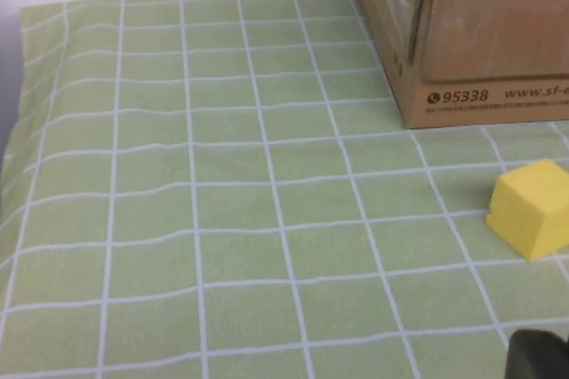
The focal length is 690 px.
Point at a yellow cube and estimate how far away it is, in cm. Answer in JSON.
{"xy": [540, 208], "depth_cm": 35.9}
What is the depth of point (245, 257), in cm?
37.8
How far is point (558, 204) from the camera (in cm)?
36.0
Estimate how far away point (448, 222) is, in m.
0.402
